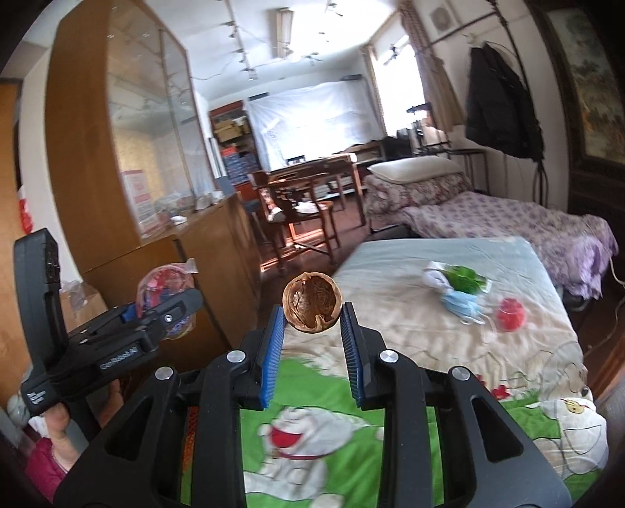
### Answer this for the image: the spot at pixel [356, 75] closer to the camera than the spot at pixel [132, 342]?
No

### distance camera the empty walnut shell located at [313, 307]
Somewhere near 129 millimeters.

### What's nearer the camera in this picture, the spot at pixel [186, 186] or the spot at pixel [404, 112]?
It looks like the spot at pixel [186, 186] is nearer.

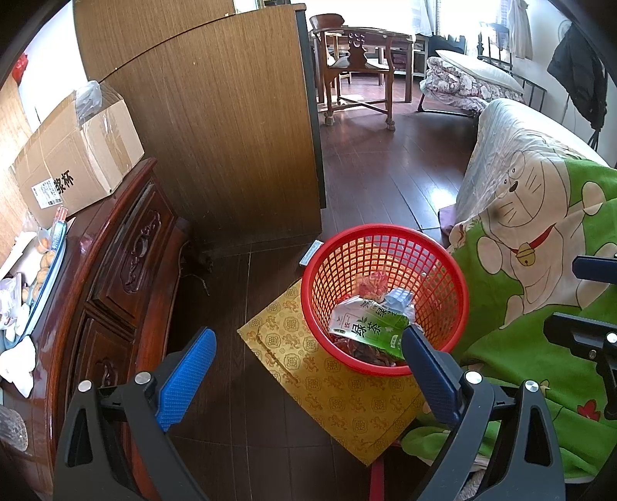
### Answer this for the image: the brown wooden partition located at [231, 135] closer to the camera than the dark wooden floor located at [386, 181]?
Yes

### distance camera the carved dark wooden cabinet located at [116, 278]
Somewhere near 314 millimeters.

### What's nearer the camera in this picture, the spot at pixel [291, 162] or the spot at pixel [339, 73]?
It looks like the spot at pixel [291, 162] is nearer.

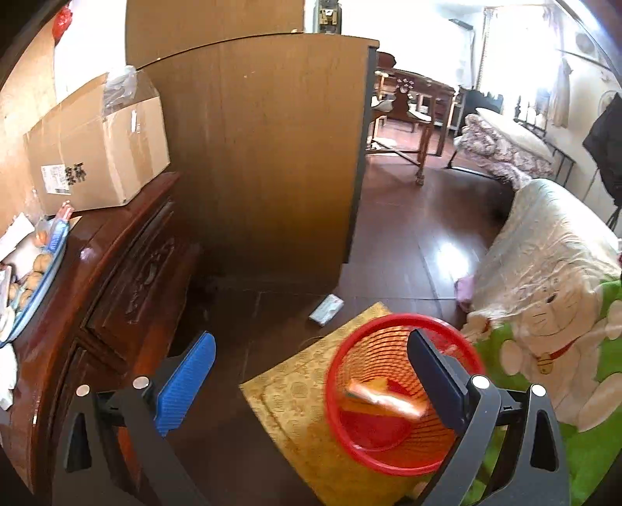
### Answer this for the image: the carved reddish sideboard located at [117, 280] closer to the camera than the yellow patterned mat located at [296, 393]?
Yes

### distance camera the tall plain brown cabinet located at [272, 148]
Somewhere near 464 millimeters.

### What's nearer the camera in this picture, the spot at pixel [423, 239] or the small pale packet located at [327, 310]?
It looks like the small pale packet located at [327, 310] is nearer.

